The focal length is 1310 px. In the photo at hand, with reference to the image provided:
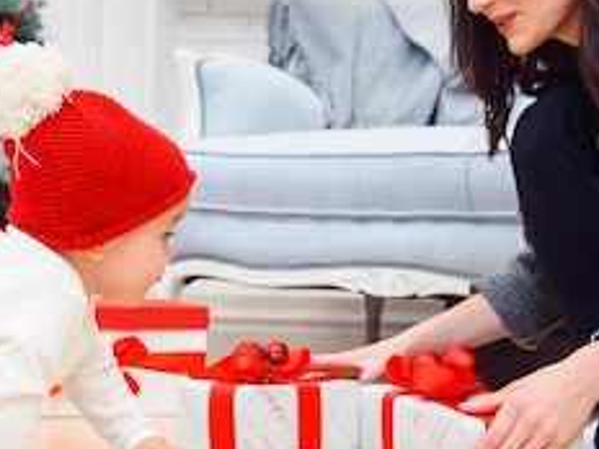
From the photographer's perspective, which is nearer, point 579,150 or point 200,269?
point 579,150

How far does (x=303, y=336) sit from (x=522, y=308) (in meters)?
1.82

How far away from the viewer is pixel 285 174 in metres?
2.42

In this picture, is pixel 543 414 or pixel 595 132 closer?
pixel 543 414

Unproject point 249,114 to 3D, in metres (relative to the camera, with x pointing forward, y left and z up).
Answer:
(2.63, 0.10, 0.22)

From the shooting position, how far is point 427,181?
2.30 metres

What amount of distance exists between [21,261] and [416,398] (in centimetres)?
47

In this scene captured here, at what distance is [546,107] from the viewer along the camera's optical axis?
1531mm

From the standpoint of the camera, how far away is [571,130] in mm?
1496

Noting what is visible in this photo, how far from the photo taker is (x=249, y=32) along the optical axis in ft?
12.5

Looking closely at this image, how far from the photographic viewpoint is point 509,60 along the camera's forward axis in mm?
1563

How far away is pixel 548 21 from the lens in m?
1.38

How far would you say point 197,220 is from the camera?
2.55 meters

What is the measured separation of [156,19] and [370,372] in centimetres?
226

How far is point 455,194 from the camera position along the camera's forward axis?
7.50ft

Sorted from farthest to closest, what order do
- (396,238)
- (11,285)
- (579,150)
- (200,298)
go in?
(200,298) > (396,238) > (579,150) > (11,285)

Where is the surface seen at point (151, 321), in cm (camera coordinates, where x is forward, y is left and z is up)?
(201, 23, -15)

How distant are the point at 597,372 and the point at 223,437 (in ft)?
1.51

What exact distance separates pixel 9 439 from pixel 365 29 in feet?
6.04

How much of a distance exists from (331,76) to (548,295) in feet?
4.22

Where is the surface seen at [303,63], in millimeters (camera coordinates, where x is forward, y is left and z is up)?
(2900, -7, 352)

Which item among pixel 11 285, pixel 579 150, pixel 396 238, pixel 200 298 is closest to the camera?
pixel 11 285

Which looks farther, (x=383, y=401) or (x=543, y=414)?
(x=383, y=401)
